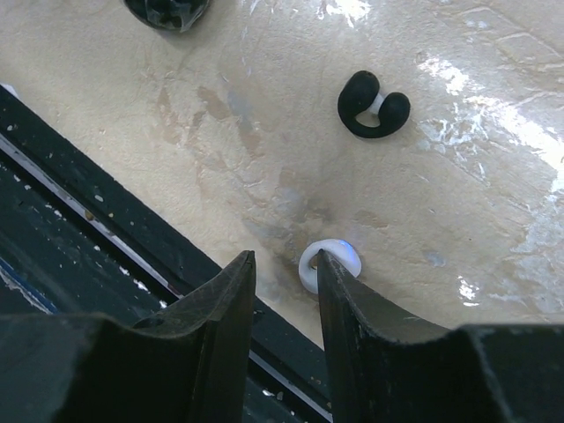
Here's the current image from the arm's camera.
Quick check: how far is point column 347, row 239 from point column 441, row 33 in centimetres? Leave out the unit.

8.8

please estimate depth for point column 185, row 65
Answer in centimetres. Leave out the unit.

16.0

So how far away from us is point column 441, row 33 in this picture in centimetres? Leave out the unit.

12.6

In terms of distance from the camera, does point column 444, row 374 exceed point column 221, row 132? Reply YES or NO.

NO

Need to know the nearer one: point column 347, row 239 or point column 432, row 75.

point column 432, row 75

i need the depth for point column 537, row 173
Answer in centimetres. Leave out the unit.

12.7

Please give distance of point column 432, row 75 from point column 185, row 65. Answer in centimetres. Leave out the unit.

10.8

